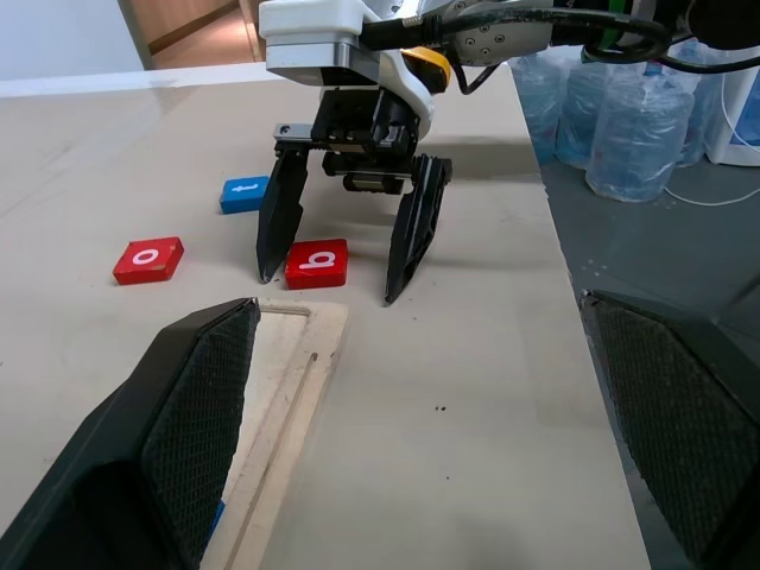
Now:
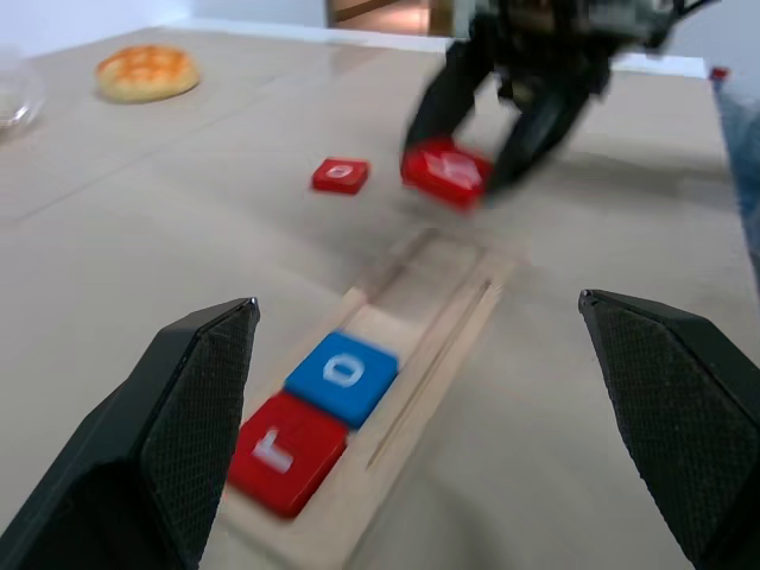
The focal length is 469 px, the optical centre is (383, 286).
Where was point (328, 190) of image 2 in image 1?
[135, 280]
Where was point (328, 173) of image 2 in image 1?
[134, 261]
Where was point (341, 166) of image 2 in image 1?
[147, 250]
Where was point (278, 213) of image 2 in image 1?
[79, 324]
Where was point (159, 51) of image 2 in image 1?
out of view
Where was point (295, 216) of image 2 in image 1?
[100, 324]
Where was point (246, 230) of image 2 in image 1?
[40, 359]
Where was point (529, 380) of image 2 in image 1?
[366, 468]
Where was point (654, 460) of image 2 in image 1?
on the gripper
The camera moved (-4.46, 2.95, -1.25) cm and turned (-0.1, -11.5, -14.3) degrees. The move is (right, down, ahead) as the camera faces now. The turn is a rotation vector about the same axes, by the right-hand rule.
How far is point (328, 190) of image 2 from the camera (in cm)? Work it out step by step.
In image 1: (135, 280)
Lens distortion: small
Without the rotation = (135, 280) rotated by (0.1, 11.5, 14.3) degrees = (253, 234)
Parallax in x = 253 - 328 = -75 px
Pixels from centre = 253 - 383 = -130 px
Depth = (focal length * move right - pixels from centre * move ahead) / parallax = (469 * (-4.46) - (-130) * (-1.25)) / (-75) = (-2091.74 - 162.5) / (-75) = -2254.24 / (-75) = 30.1 cm
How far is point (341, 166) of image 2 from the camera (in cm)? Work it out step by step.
In image 1: (147, 250)
Lens distortion: small
Without the rotation = (147, 250) rotated by (0.1, 11.5, 14.3) degrees = (269, 210)
Parallax in x = 269 - 341 = -72 px
Pixels from centre = 269 - 383 = -114 px
Depth = (focal length * move right - pixels from centre * move ahead) / parallax = (469 * (-4.46) - (-114) * (-1.25)) / (-72) = (-2091.74 - 142.5) / (-72) = -2234.24 / (-72) = 31.0 cm
